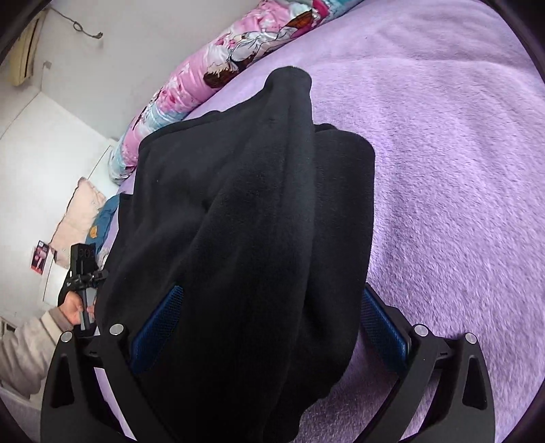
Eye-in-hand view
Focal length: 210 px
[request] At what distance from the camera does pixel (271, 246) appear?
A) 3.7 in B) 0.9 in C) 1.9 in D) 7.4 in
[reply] A)
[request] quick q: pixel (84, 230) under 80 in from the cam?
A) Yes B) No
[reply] A)
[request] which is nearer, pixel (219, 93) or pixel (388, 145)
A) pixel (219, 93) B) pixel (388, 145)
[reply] B)
